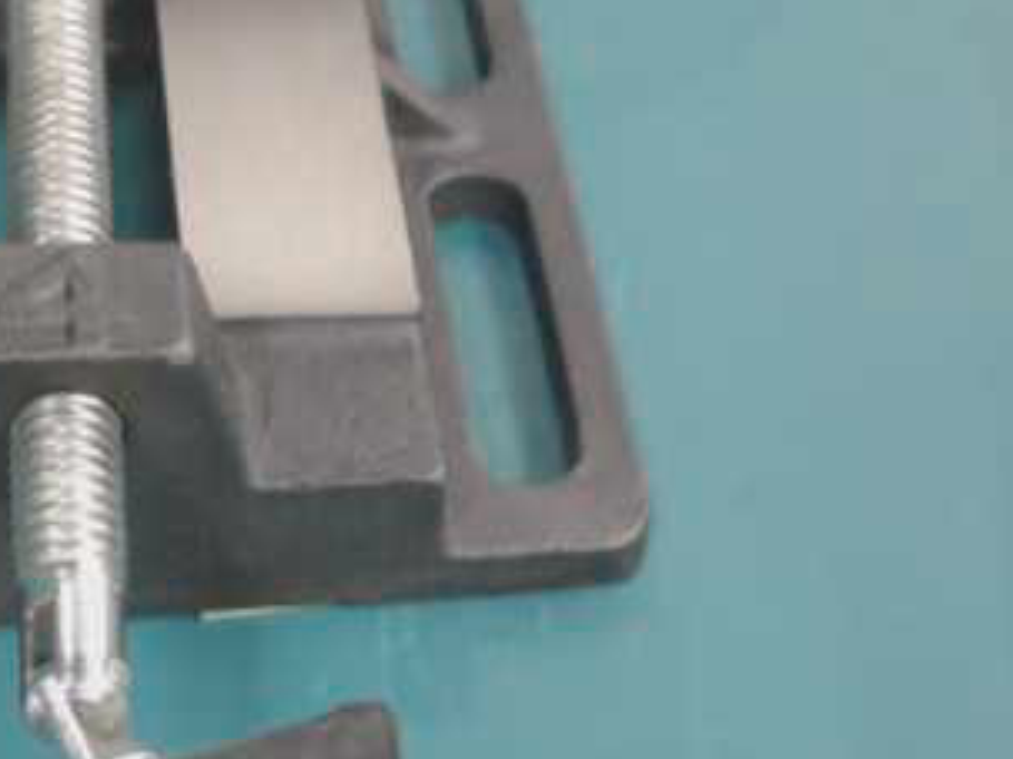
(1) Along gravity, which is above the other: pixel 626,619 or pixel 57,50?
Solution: Pixel 57,50
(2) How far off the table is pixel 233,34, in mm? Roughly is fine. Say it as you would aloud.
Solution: Twenty-nine millimetres
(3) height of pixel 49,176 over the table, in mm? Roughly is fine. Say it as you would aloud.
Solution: Forty-seven millimetres
